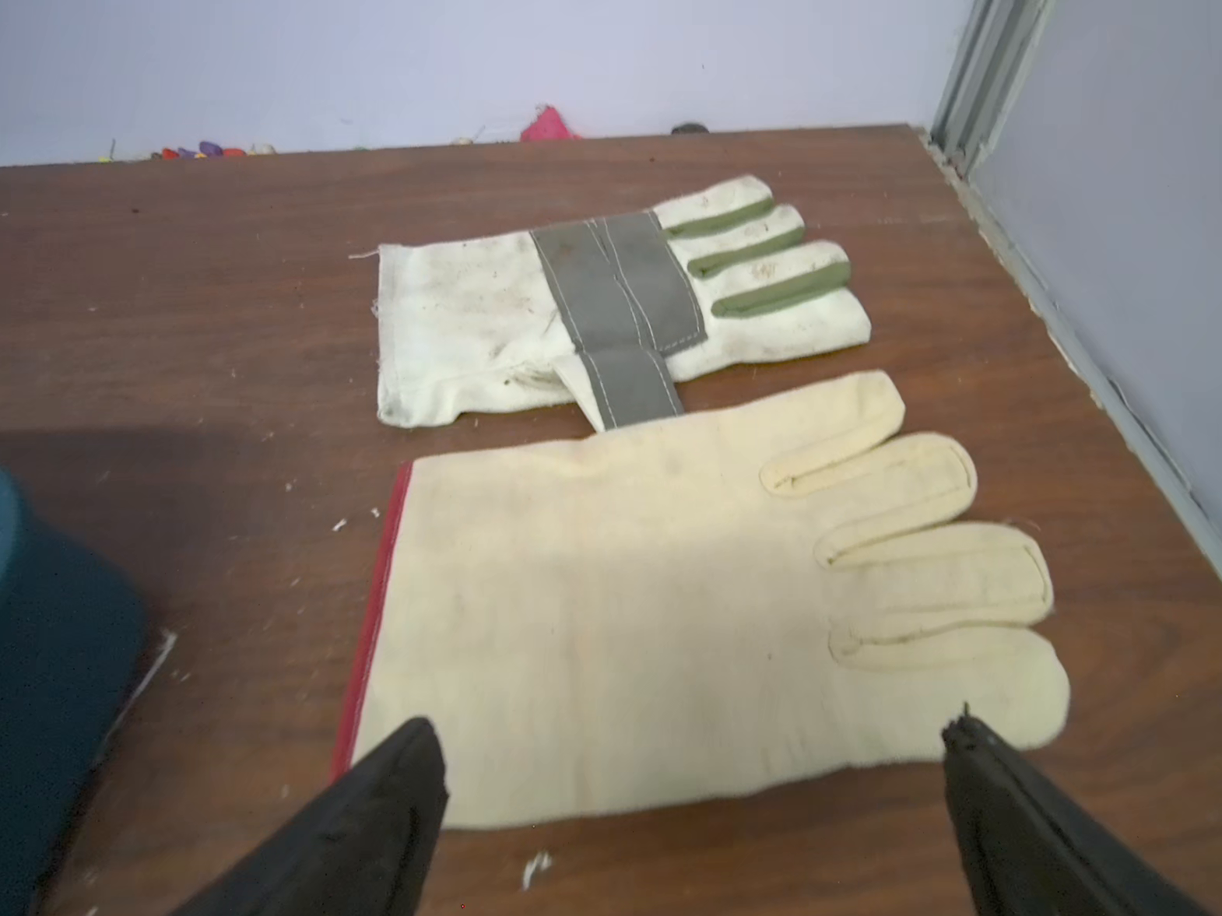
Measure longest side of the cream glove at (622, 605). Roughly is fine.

249 mm.

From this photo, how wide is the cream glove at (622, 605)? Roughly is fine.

135 mm.

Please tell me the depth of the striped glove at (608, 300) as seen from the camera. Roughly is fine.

286 mm.

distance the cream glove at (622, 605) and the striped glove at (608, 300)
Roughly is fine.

163 mm.

